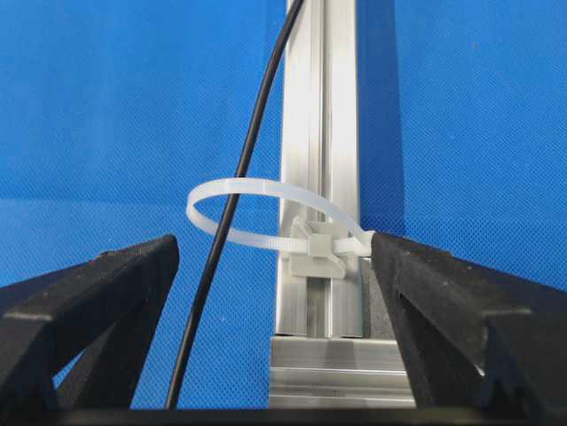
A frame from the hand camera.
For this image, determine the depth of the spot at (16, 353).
~7.5 centimeters
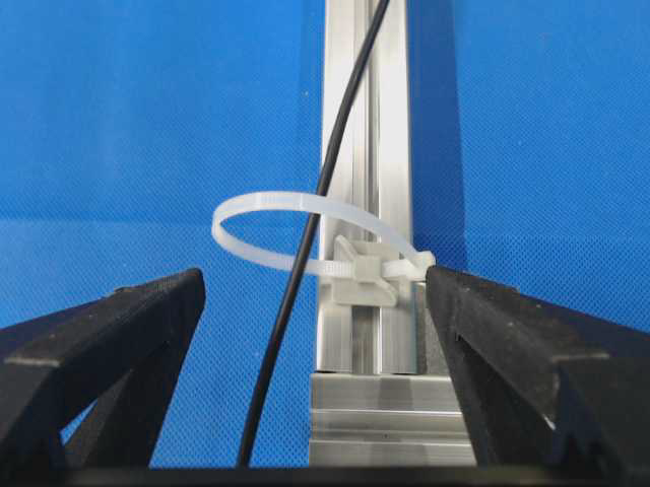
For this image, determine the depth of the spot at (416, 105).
~26.2 centimeters
